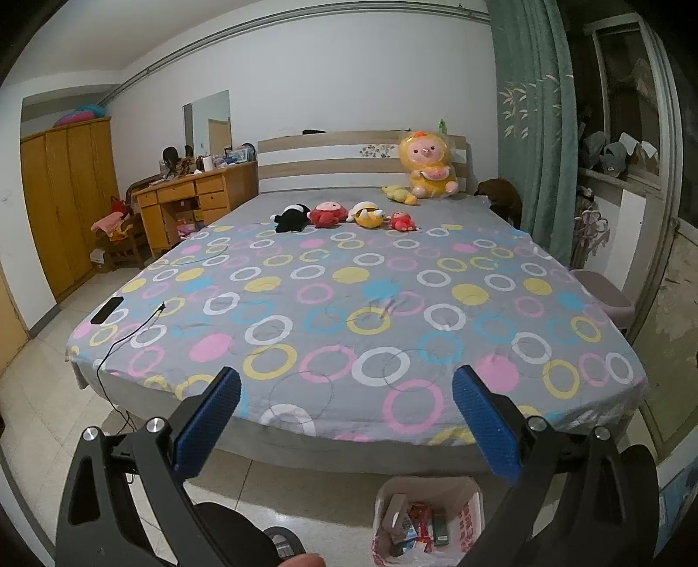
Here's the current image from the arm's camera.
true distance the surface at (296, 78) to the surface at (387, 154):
109 centimeters
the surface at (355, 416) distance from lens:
40 centimeters
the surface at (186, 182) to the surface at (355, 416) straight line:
223 centimeters
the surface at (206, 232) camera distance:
133 centimeters
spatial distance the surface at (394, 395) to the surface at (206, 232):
135 centimeters
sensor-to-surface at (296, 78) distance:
175 centimeters
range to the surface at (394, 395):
42 centimeters
